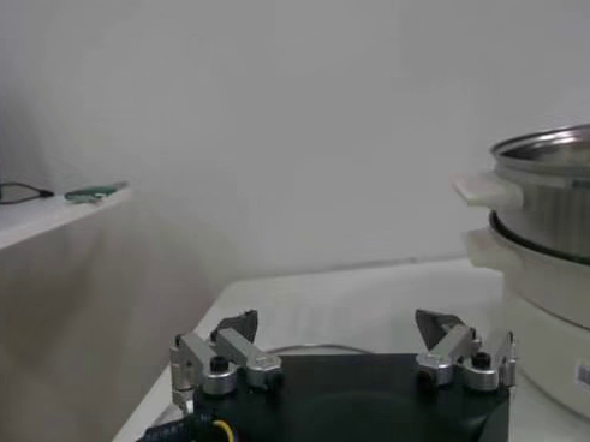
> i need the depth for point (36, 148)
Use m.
~0.750 m
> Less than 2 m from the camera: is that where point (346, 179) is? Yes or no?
yes
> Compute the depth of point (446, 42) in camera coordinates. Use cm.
~58.9 cm
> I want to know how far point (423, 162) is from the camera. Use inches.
~25.4 in
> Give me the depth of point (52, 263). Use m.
~0.818 m
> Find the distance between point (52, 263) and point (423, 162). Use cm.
~74.6 cm
